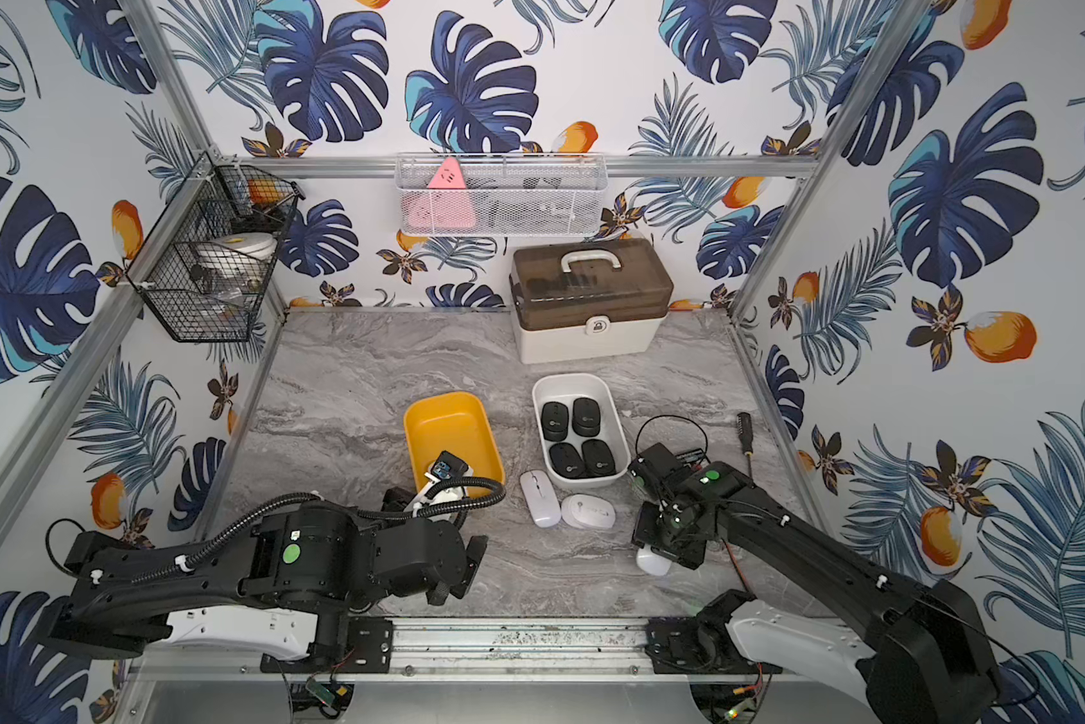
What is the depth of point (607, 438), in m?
0.99
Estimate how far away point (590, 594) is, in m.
0.81
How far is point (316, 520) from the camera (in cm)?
42.1
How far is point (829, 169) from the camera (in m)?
0.93
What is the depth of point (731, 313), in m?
1.25
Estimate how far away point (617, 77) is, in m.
0.84
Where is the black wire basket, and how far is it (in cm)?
(207, 265), 82.0 cm
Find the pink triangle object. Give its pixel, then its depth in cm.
(442, 203), 89.1 cm
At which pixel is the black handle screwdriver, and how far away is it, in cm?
(745, 419), 100.4 cm
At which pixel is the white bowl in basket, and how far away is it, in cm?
(237, 251), 81.0 cm
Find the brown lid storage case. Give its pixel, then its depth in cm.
(589, 299), 95.8 cm
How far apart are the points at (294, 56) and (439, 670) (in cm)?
103.1
